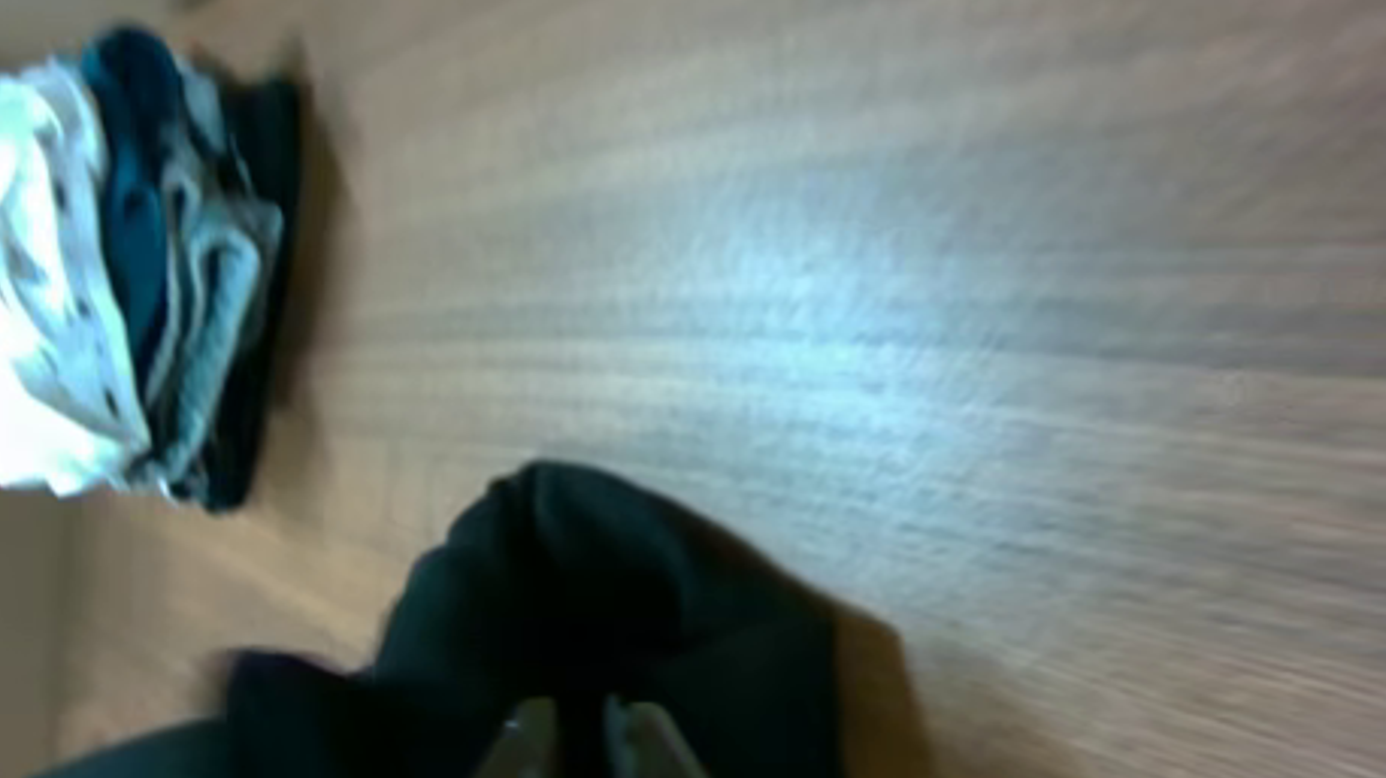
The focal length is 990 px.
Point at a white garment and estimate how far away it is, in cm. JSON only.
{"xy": [46, 373], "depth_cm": 48.3}
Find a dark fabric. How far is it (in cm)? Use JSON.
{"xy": [125, 65], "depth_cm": 51.2}
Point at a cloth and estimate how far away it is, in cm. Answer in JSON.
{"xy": [585, 600], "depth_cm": 31.1}
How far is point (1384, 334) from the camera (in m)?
0.176
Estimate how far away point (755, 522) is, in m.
0.286
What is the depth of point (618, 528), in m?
0.316
